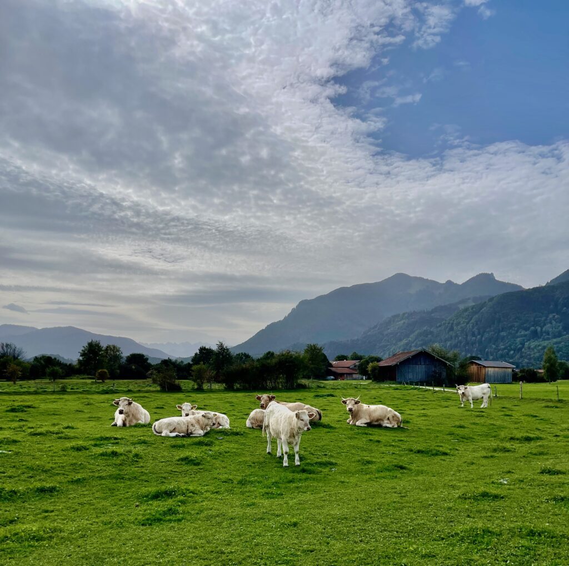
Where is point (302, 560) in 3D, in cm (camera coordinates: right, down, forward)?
(32, 491, 748)

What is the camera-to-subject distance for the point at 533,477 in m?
12.5

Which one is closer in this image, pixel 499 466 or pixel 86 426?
pixel 499 466

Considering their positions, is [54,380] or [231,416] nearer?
[231,416]

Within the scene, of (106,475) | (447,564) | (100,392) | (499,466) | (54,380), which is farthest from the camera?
(54,380)

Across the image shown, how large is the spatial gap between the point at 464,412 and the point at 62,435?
2445 cm

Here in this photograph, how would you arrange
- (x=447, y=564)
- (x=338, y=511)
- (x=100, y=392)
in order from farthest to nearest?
(x=100, y=392), (x=338, y=511), (x=447, y=564)

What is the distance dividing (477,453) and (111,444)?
13.9 m

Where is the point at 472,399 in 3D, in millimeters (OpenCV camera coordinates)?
(14501, 9002, 32656)

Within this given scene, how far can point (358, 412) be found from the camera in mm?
22016

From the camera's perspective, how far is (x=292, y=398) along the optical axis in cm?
3947

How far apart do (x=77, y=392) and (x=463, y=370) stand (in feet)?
190

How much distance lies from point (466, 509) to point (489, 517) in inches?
22.3

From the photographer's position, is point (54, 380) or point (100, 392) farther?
point (54, 380)

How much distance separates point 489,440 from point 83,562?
1749 cm

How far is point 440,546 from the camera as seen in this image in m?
7.90

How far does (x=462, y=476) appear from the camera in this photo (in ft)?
42.2

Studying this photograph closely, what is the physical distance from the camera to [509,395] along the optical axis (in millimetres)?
41125

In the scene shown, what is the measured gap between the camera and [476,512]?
9.58 m

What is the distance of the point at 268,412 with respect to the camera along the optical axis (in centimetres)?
1558

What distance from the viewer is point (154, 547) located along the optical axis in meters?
8.01

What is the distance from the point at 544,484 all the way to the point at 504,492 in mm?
1731

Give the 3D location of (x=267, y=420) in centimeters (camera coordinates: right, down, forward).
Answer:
(-62, 503, 1545)
